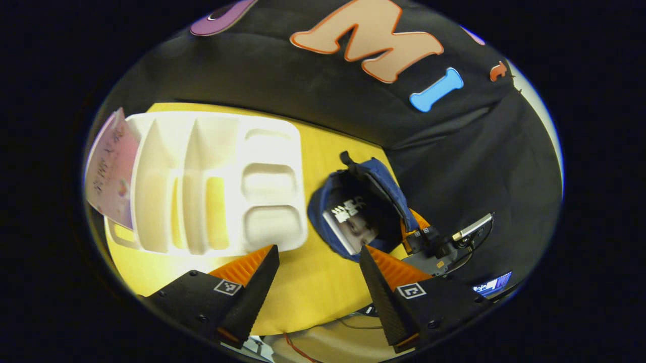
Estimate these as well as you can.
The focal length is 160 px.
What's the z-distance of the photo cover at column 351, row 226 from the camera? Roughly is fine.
Approx. 45 cm.
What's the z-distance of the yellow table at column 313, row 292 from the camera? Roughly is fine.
Approx. 33 cm.
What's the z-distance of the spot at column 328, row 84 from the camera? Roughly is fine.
Approx. 36 cm.
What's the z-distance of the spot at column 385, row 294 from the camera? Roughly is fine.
Approx. 7 cm.
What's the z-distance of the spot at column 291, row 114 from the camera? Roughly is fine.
Approx. 48 cm.
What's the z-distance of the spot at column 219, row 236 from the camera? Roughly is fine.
Approx. 30 cm.
